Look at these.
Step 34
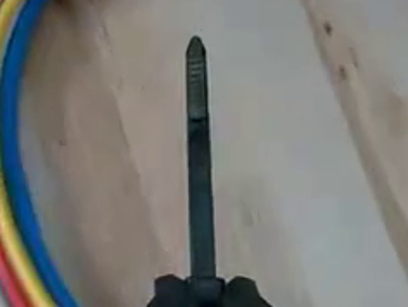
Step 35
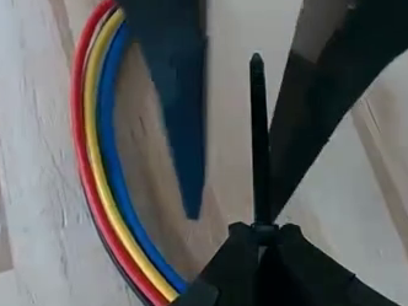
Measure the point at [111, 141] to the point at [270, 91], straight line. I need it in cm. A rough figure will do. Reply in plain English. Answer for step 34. 6 cm
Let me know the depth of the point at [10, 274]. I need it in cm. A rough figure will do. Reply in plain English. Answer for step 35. About 16 cm from the camera.
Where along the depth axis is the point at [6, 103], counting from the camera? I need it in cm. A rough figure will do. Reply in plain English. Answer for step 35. 19 cm or so.
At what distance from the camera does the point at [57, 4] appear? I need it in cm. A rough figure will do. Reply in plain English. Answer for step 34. Roughly 21 cm.
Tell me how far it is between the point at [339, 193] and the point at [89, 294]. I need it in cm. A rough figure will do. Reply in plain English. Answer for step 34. Looks like 10 cm.
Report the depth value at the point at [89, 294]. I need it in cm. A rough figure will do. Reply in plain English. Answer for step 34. The camera is 17 cm from the point at [89, 294].
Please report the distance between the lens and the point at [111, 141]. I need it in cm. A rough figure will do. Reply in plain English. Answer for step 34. About 19 cm from the camera.
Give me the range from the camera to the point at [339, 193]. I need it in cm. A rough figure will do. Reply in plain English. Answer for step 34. 20 cm from the camera.
